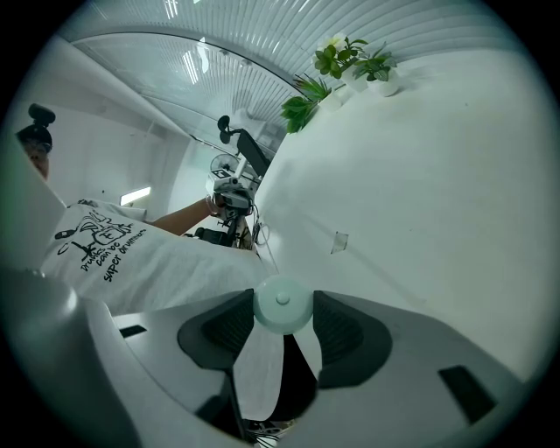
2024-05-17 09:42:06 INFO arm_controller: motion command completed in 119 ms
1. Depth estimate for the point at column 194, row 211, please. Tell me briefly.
About 41.6 cm.
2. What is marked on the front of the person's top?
It has a black line drawing with black handwritten-style words beside it.
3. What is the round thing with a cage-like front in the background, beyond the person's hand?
An electric fan
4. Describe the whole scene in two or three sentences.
A gripper with dark fingers holds a small round pale-green object over a large white surface. Potted green plants stand at the far edge of the surface, near a ridged pale wall. On the left is a person in a white shirt with black printing, with a fan and other equipment in the background.
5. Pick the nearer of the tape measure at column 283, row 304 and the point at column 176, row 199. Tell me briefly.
Going with the tape measure at column 283, row 304.
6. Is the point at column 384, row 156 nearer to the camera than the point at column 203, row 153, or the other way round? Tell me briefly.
Closer: the point at column 384, row 156
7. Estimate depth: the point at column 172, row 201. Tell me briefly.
The camera is 343.4 cm from the point at column 172, row 201.
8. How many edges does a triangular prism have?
A triangular prism has nine edges.
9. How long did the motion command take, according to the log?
The motion command took 119 ms.
